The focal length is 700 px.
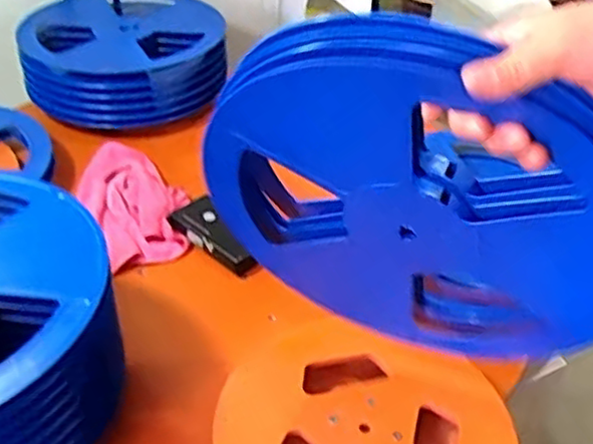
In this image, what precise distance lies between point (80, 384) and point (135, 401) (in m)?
0.127

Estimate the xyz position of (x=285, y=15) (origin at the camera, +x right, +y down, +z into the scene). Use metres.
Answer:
(-0.021, -0.400, 1.342)

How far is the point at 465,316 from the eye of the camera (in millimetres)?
599

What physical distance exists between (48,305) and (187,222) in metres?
0.305

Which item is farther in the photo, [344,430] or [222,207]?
[344,430]

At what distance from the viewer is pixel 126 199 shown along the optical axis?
0.917 metres

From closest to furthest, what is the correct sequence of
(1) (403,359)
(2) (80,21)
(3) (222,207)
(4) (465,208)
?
(4) (465,208) → (3) (222,207) → (1) (403,359) → (2) (80,21)

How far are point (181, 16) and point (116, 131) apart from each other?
0.709ft

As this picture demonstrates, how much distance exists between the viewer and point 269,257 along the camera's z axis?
0.606 meters

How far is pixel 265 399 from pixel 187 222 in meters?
0.289

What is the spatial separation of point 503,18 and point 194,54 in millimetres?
942

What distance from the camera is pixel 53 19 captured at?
108.8 centimetres

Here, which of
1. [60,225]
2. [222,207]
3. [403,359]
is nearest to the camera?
[222,207]

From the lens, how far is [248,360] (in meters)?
0.702

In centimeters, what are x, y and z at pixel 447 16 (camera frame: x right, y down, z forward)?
(41.8, -57.2, 192.6)

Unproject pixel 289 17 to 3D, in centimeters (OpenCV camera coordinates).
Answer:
(-1.4, -39.8, 134.6)

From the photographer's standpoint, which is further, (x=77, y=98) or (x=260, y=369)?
(x=77, y=98)

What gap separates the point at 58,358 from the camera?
53.5cm

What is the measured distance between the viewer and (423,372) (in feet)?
2.277

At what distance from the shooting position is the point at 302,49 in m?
0.434

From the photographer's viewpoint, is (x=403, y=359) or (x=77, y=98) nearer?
(x=403, y=359)

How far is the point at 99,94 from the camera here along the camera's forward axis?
1001 millimetres

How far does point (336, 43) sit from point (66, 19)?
802 millimetres
